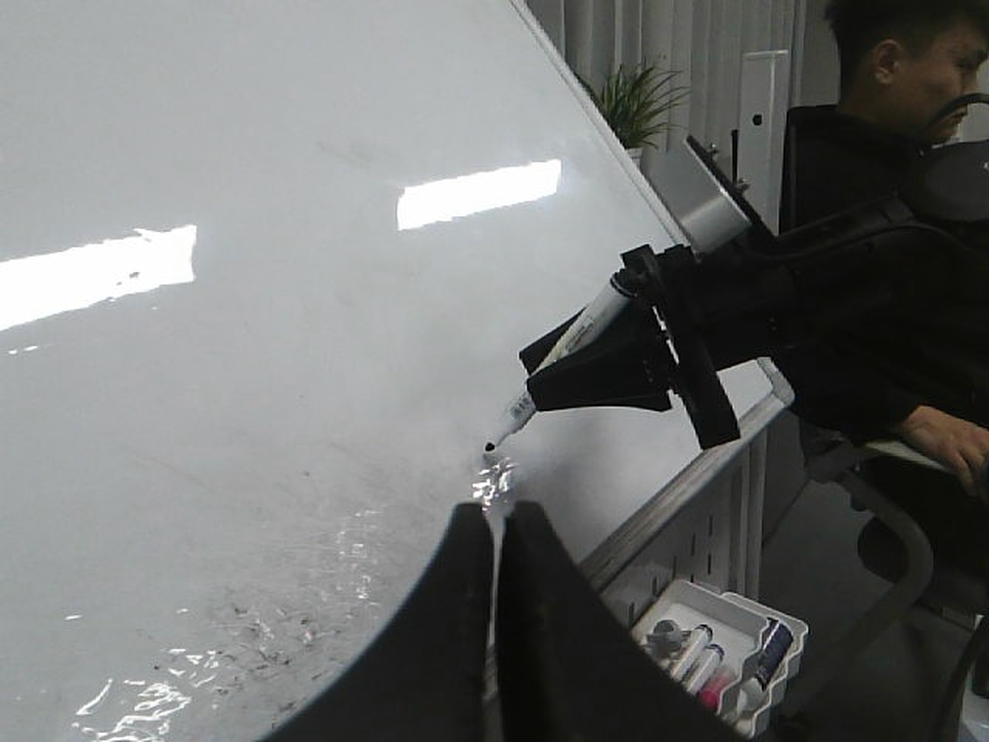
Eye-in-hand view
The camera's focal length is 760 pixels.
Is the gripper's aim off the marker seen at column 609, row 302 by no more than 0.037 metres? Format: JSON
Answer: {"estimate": false}
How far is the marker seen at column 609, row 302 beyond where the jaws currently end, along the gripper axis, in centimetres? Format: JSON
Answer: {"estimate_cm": 28.4}
